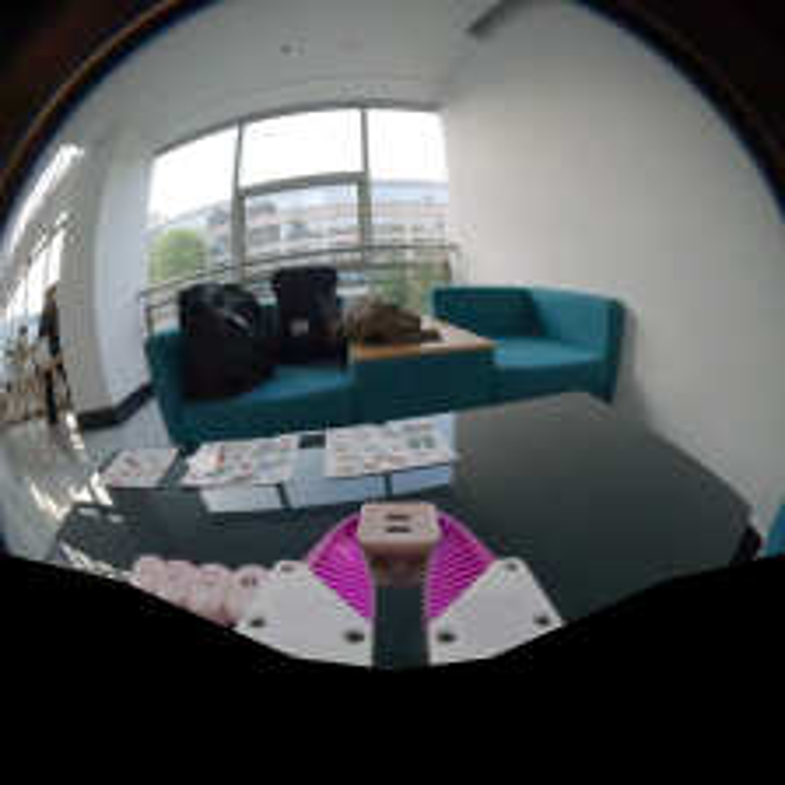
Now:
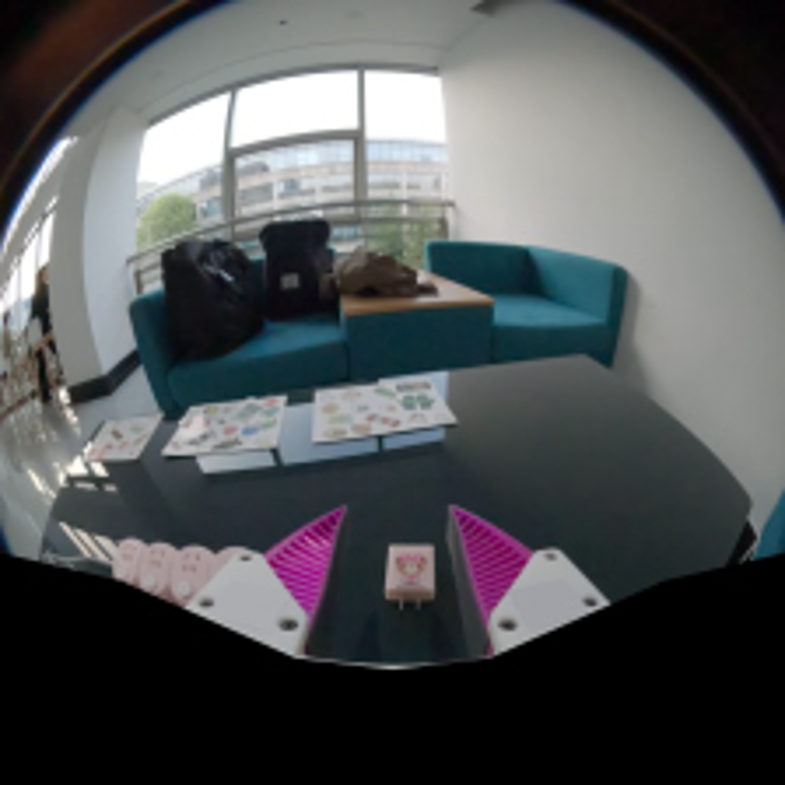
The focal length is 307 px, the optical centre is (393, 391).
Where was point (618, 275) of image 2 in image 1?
[615, 309]
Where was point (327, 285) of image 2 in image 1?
[336, 332]
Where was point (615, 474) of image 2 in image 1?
[606, 500]
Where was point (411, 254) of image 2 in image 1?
[417, 298]
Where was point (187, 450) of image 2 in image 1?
[205, 481]
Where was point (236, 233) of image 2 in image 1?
[246, 275]
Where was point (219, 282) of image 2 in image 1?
[232, 325]
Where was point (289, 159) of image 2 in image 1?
[295, 200]
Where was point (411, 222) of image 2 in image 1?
[416, 266]
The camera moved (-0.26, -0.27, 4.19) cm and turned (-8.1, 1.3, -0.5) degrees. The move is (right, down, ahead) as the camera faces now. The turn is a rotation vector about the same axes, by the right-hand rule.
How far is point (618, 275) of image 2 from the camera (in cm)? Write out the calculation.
Same point in image 1: (615, 309)
Lens distortion: too large to triangulate
Depth ~ 92.8 cm
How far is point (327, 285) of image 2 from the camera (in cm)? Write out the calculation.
Same point in image 1: (336, 332)
Lens distortion: small
Corrected for the turn = (336, 332) rotated by (8.1, -1.3, 0.5) degrees = (327, 284)
Disparity in y = 284 - 285 = -1 px, too small to triangulate
Depth ~ 103.2 cm
